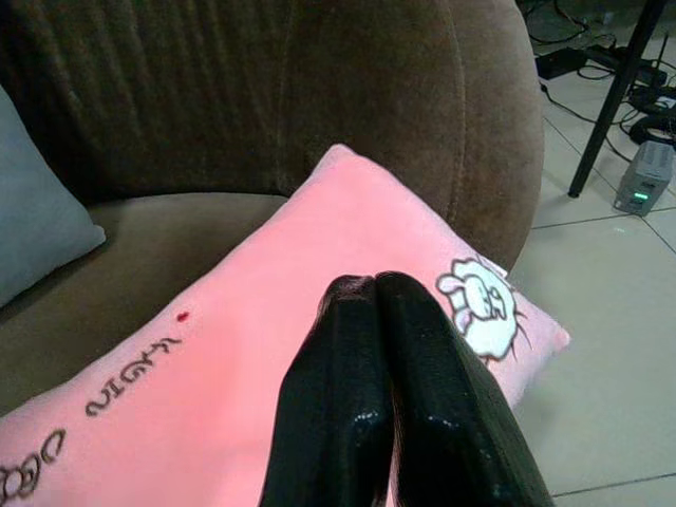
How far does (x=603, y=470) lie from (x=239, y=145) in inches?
27.22

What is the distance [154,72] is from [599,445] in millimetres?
809

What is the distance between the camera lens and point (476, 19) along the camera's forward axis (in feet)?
1.094

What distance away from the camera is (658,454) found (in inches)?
24.95

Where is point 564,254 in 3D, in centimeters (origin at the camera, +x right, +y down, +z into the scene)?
(47.6, 1.0, 90.6)

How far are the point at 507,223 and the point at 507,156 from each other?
0.174 feet

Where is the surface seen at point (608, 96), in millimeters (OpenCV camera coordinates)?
(541, -309, 859)

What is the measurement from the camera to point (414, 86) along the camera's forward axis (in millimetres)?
350

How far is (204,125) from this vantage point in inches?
20.43

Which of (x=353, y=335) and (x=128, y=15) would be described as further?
(x=128, y=15)

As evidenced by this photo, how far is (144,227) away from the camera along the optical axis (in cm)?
52.6

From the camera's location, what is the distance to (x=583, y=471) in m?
0.626

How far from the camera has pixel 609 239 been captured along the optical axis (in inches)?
36.50

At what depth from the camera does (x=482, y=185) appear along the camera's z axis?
0.333 metres

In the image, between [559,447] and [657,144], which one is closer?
[559,447]

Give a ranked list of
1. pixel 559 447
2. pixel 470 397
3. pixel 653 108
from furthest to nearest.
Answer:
pixel 653 108 > pixel 559 447 > pixel 470 397

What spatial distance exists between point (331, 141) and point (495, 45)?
0.186 m

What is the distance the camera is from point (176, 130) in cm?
52.6

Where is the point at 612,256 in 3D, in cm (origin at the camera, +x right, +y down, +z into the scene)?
(57.0, 1.5, 89.5)

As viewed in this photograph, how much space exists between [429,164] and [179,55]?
33.2cm

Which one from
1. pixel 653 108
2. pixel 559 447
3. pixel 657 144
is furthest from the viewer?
pixel 653 108

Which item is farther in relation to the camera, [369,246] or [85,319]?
[85,319]

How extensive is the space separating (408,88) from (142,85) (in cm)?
33.4
